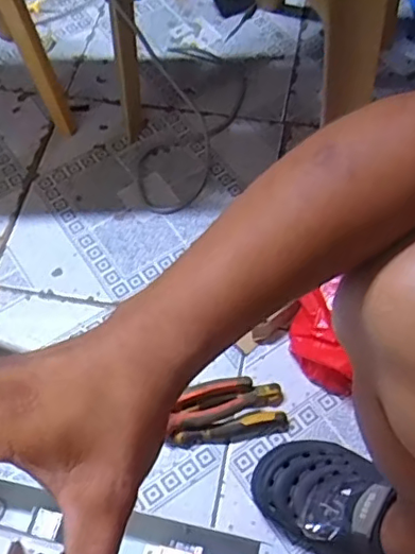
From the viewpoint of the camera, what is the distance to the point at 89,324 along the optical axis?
3.010 feet

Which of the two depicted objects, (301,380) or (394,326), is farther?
(301,380)

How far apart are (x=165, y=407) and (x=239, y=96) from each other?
3.061ft

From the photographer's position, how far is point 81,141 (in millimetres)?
1097

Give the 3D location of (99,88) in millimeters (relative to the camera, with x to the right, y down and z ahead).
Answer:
(-198, -345, 1157)

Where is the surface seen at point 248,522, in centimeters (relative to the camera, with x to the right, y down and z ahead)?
(5.2, 30.8, 75.7)

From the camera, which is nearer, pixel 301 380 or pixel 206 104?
pixel 301 380

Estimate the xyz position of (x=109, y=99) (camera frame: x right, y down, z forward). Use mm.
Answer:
(-176, -322, 1143)

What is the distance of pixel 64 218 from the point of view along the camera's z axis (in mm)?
1017

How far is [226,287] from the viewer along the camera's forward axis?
1.049ft

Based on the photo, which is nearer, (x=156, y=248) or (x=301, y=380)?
(x=301, y=380)

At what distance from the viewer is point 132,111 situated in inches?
42.48

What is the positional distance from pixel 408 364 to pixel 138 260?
664mm

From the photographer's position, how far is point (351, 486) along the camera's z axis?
696 millimetres

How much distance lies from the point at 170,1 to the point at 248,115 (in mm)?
349

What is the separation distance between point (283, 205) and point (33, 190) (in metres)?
0.783

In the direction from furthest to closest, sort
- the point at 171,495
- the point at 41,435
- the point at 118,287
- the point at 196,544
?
the point at 118,287 > the point at 171,495 > the point at 196,544 > the point at 41,435

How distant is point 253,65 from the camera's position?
117.7cm

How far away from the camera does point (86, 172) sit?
105.8 centimetres

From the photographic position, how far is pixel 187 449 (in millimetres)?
802

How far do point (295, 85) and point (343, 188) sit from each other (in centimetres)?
85.7

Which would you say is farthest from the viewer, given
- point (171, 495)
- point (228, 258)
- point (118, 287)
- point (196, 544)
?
point (118, 287)

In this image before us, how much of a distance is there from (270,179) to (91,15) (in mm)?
1074
